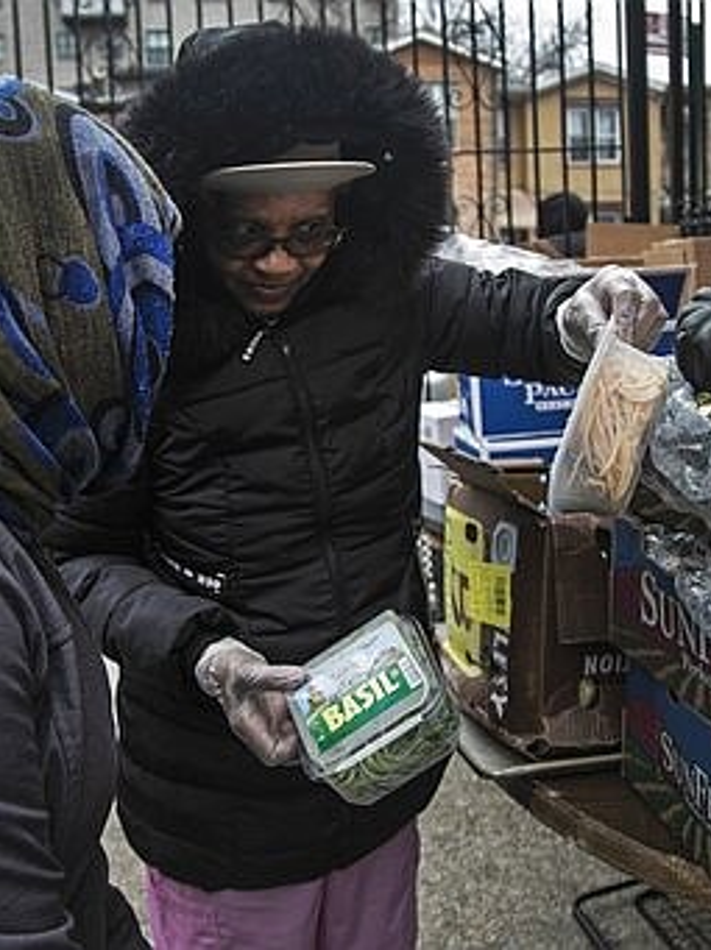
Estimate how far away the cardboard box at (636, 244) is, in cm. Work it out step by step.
Opposite edges: (586, 233), (680, 235)
Physical span ~ 30.3 cm
Apparent span = sqrt((680 - 586)**2 + (235 - 233)**2) = 94 px
Focal length ~ 1230 px
Distance = focal length * physical span / apparent span = 1230 * 30.3 / 94 = 396.5 cm
